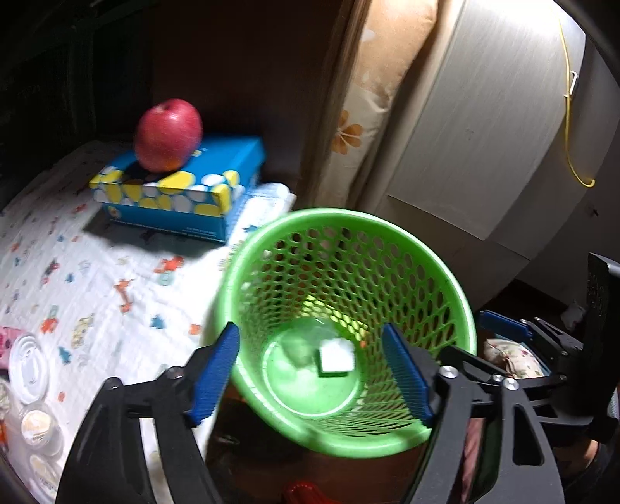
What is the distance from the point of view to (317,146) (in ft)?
1.164

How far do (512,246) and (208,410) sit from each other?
92.1 cm

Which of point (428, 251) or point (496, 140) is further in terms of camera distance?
point (496, 140)

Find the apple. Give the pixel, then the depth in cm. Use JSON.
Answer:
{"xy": [168, 133], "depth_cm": 19.2}

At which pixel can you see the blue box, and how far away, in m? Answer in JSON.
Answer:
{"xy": [181, 190], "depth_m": 0.217}

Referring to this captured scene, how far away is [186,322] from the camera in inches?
8.46

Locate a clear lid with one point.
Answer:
(27,368)

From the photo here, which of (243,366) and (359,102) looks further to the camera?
(359,102)

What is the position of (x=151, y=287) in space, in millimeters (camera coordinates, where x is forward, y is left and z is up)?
(231, 182, -27)

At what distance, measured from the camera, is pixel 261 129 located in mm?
312

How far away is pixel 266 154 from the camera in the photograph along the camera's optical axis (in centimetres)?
34.1

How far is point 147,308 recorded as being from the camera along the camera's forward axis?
0.214 m

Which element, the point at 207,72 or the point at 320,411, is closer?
the point at 207,72

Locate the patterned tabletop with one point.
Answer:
(97, 271)

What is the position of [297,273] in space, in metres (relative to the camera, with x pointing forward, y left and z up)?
(0.331, 0.017, -0.014)

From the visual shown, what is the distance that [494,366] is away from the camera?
106 mm

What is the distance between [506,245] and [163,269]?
0.922 metres

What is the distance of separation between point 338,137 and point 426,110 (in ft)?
0.839

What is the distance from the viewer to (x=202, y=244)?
281 mm

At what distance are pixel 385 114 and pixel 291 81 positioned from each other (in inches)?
15.25

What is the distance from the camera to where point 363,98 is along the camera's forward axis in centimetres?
48.5
